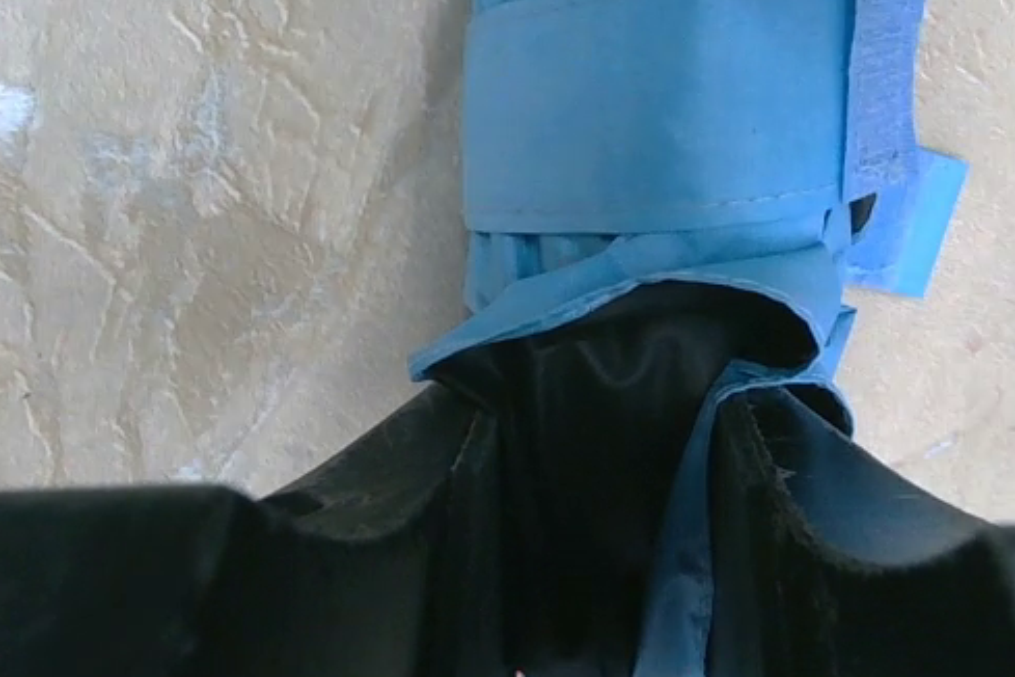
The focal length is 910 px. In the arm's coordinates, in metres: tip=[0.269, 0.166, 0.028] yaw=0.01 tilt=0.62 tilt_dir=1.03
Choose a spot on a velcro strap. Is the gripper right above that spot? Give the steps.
Velcro strap: at (690, 96)
Going straight down, the gripper lands at: (614, 382)
Error right in the picture ~ 0.000 m
Error up in the picture ~ 0.052 m
Picture right, in the arm's axes = (cos(yaw), sin(yaw)) = (cos(0.01), sin(0.01)) = (1.000, 0.010)
Picture up, in the arm's axes = (-sin(yaw), cos(yaw)) = (-0.010, 1.000)
Move = error right * picture right + error up * picture up = 0.000 * (1.000, 0.010) + 0.052 * (-0.010, 1.000) = (-0.001, 0.052) m
Goal = tip + move = (0.269, 0.166) + (-0.001, 0.052) = (0.268, 0.218) m
Length of the move = sqrt((-0.001)**2 + 0.052**2) = 0.052 m
Lined up (within 0.02 m)? 0.052 >= 0.02, so no
